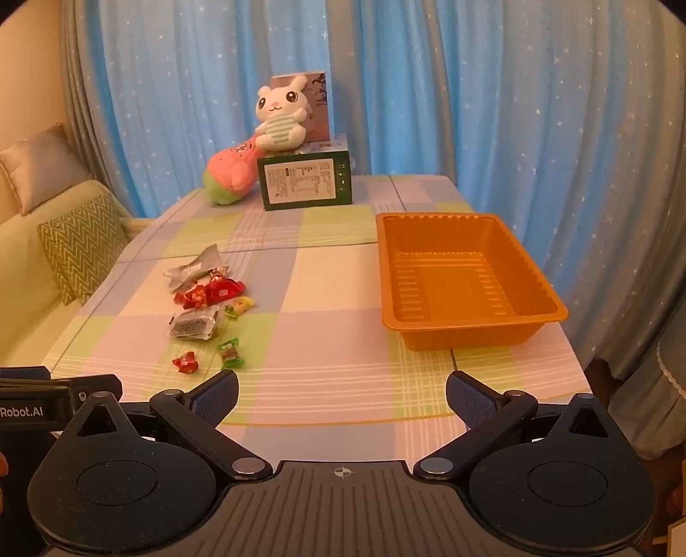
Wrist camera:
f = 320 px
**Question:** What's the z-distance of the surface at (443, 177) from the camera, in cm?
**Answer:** Roughly 86.1 centimetres from the viewpoint.

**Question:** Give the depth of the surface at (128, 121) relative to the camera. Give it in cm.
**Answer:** Roughly 107.0 centimetres from the viewpoint.

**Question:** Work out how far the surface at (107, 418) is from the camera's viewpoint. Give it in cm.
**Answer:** It's about 6.7 centimetres away.

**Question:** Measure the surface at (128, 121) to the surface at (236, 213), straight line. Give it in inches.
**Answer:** 39.4 inches or so.

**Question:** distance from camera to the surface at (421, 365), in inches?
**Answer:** The depth is 13.8 inches.

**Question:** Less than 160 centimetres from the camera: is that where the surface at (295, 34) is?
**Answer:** yes

